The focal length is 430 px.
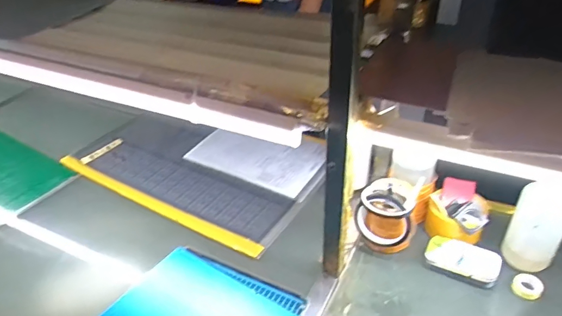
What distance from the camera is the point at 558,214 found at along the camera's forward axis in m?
0.684

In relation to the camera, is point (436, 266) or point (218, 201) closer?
point (436, 266)

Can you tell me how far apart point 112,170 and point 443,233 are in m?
0.729

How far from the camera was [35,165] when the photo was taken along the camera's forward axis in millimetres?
1028

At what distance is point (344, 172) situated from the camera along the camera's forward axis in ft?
1.970

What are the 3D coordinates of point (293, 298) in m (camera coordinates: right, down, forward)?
(0.020, 0.227, 0.696)

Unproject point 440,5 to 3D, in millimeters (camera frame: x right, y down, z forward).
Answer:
(585, -561, 1635)

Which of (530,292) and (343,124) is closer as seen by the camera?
(343,124)

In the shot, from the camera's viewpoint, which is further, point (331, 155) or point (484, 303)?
point (484, 303)

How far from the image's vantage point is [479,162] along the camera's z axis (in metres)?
0.675

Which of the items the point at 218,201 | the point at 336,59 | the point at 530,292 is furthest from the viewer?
the point at 218,201

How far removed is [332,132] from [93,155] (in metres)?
0.723

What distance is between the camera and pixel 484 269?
709 millimetres

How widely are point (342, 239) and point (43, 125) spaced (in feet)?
3.278

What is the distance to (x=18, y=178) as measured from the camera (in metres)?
1.011

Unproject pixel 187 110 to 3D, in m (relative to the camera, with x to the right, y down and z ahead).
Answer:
(-0.141, -0.072, 0.653)

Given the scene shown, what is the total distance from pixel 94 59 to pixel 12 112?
702mm

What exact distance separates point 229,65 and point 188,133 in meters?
0.386

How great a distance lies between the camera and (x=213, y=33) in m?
0.855

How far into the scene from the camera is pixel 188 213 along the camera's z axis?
34.39 inches

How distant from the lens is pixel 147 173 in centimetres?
98.4

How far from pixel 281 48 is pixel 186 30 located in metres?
0.233

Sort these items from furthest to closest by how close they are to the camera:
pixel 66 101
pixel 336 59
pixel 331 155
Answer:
pixel 66 101, pixel 331 155, pixel 336 59
